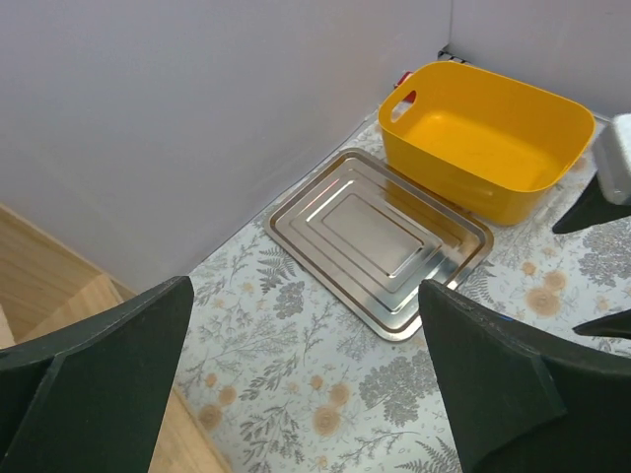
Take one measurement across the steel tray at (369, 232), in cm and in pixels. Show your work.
Actual size ≈ 25.3 cm
Edge pixels: (329, 289), (421, 188)
Size in the image = √((421 − 329)² + (289 − 188)²) = 137 px
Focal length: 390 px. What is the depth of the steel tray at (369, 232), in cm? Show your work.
Depth = focal length × actual size / size in the image = 390 × 25.3 / 137 = 72.0 cm
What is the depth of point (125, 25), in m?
0.452
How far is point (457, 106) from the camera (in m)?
0.761
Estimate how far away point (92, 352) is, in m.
0.082
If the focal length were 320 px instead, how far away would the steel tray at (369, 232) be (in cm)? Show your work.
Depth = focal length × actual size / size in the image = 320 × 25.3 / 137 = 59.1 cm
